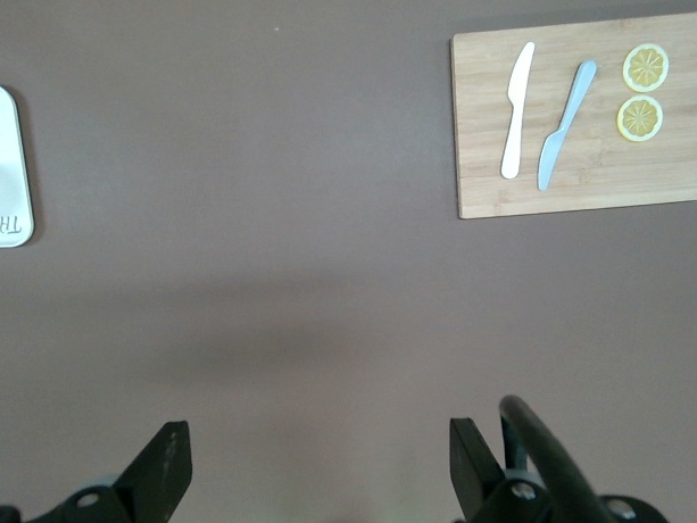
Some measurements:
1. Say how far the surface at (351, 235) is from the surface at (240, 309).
About 19.1 centimeters
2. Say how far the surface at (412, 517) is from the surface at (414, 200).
About 48.1 centimeters
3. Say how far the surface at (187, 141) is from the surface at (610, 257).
About 60.7 centimeters
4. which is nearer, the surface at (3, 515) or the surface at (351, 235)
The surface at (3, 515)
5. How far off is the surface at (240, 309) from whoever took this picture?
About 62.7 centimeters
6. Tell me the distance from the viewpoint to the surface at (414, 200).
About 60.5 centimeters
